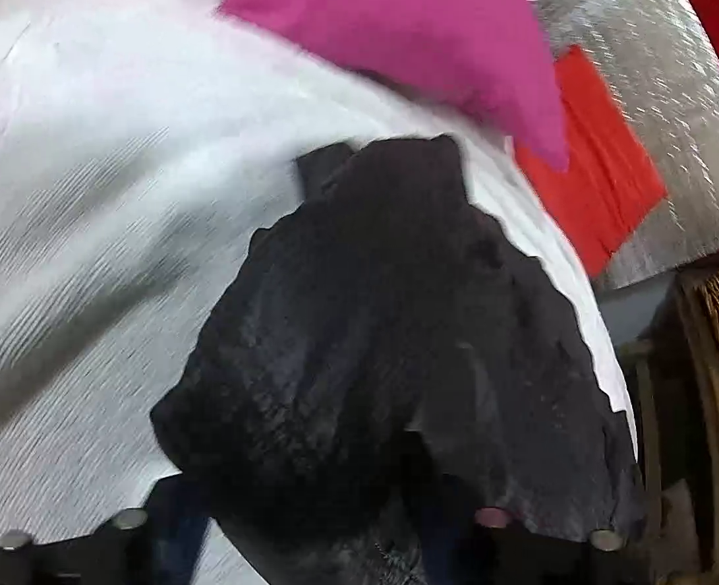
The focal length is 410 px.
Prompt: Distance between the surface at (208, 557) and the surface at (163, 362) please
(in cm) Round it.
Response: 7 centimeters.

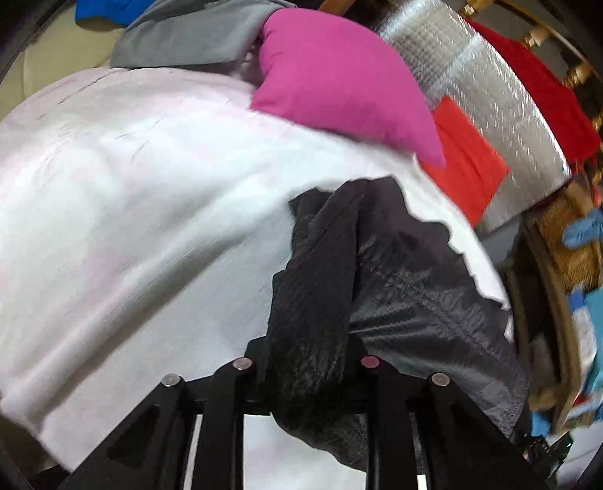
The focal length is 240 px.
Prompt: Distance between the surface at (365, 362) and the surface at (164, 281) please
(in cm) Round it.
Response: 13 centimeters.

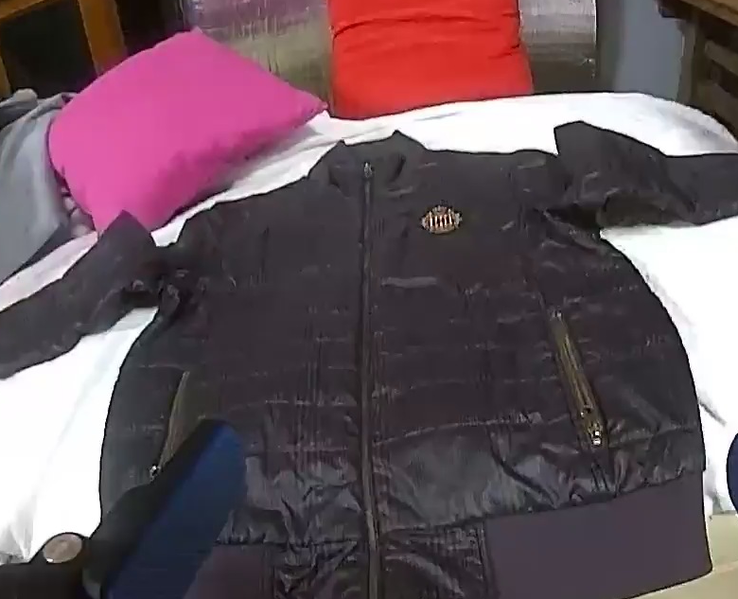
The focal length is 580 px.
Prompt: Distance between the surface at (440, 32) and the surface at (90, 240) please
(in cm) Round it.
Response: 77 centimeters.

